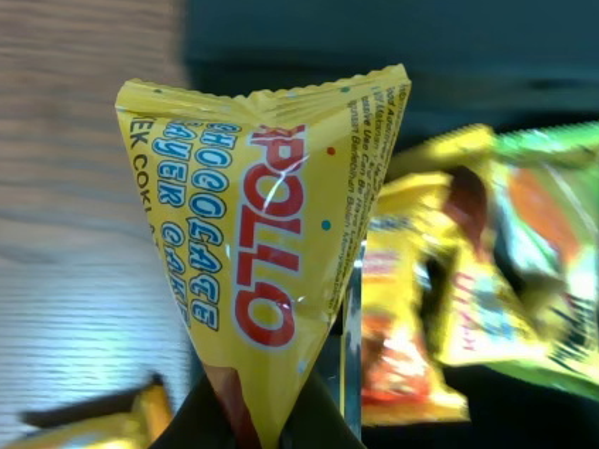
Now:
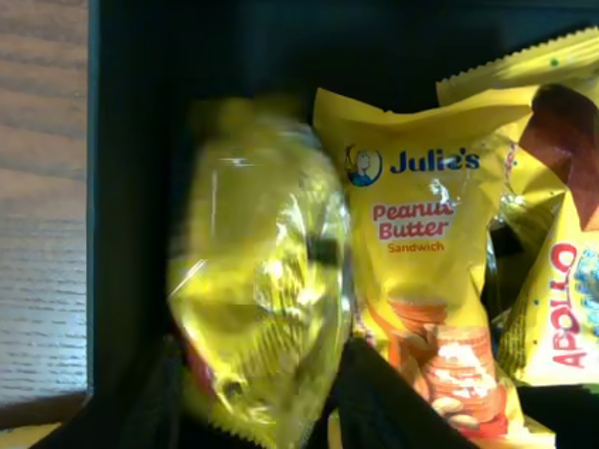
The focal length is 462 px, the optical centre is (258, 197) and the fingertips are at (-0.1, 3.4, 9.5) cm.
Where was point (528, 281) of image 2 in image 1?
[444, 299]
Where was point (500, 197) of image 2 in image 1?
[428, 244]
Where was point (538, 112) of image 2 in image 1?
[450, 188]
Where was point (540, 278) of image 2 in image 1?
[450, 297]
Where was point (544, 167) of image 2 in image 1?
[453, 224]
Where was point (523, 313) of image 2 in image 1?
[442, 319]
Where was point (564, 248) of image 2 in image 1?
[465, 277]
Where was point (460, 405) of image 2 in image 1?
[404, 380]
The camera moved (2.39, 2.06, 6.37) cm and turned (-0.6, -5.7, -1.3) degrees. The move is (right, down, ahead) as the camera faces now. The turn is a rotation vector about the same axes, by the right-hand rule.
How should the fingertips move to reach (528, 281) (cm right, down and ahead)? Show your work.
In image 1: (444, 299)
Lens distortion: small, but there's too little parallax to triangulate reliably
Estimated depth ≈ 13.2 cm
Right of the camera = (x - centre x) × depth / focal length = (528 - 258) × 13.2 / 462 = 7.7 cm
Down from the camera = (y - centre y) × depth / focal length = (281 - 197) × 13.2 / 462 = 2.4 cm
From the fingertips = (right, down, depth) - fingertips = (7.7, 2.4, 13.2) - (-0.1, 3.4, 9.5) = (7.8, -1.0, 3.7) cm
If I closed now, would that point be between the fingertips? no
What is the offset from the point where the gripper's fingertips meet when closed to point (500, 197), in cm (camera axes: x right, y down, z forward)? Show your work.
In image 1: (428, 244)
Lens distortion: small
Corrected for the turn = (428, 244) rotated by (0.6, 5.7, 1.3) degrees = (481, 246)
Disparity in y = 246 - 197 = 49 px
Pixels from centre = 246 - 197 = 49 px
Depth = (focal length × move down - pixels from centre × move ahead) / disparity = (462 × 2.06 - 49 × 6.37) / 49 = (951.72 - 312.13) / 49 = 639.59 / 49 = 13.1 cm
Right of the camera = (x - centre x) × depth / focal length = (500 - 258) × 13.1 / 462 = 6.9 cm
Down from the camera = (y - centre y) × depth / focal length = (197 - 197) × 13.1 / 462 = 0.0 cm
From the fingertips = (right, down, depth) - fingertips = (6.9, 0.0, 13.1) - (-0.1, 3.4, 9.5) = (7.0, -3.4, 3.6) cm
If I closed now, would that point be between the fingertips? no
